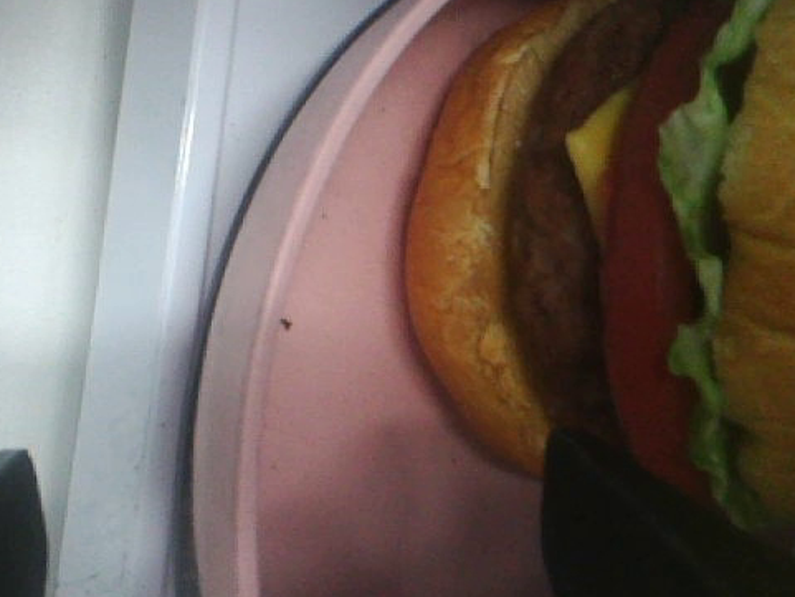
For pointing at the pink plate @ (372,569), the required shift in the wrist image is down.
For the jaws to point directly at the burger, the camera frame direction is up.
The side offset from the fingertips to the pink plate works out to 2.0 cm right.
